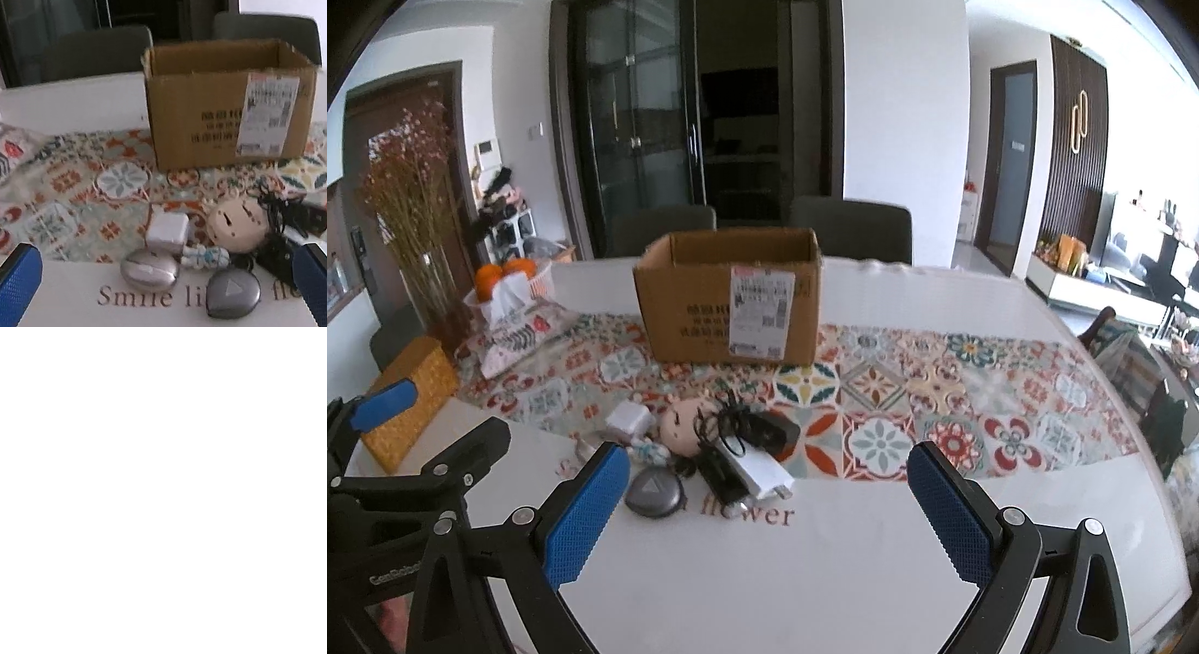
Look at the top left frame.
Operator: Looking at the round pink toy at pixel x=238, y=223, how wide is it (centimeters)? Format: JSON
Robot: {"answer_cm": 7.0}
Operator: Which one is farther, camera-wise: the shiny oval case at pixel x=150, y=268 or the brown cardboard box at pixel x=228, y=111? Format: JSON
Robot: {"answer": "brown cardboard box"}
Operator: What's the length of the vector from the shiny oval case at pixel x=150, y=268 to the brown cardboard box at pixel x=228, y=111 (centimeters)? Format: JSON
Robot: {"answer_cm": 22.5}
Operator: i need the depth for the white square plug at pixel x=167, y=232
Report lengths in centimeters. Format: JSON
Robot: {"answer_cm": 33.7}
